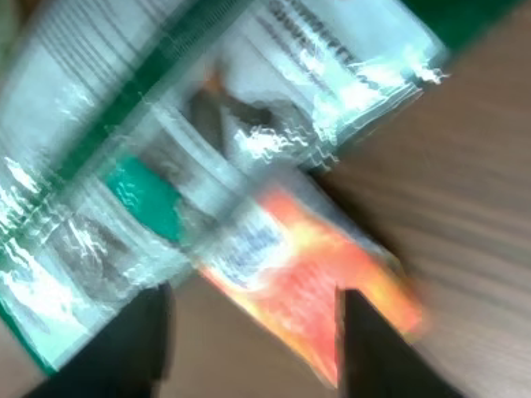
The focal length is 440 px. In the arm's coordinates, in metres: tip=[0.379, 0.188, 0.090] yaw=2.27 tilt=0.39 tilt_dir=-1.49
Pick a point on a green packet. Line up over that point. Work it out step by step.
Green packet: pixel (249, 23)
Where the gripper would land: (308, 205)
Gap right in the image: about -0.027 m
Gap up in the image: about 0.066 m
Image right, in the arm's axes = (cos(yaw), sin(yaw)) = (cos(2.27), sin(2.27)) = (-0.644, 0.765)
Image up, in the arm's axes = (-sin(yaw), cos(yaw)) = (-0.765, -0.644)
Move = gap right * image right + gap up * image up = -0.027 * (-0.644, 0.765) + 0.066 * (-0.765, -0.644) = (-0.033, -0.063) m
Goal = tip + move = (0.379, 0.188) + (-0.033, -0.063) = (0.346, 0.125) m
Length of the move = sqrt((-0.033)^2 + (-0.063)^2) = 0.071 m
Lined up already (within 0.02 m)? 0.071 >= 0.02, so no
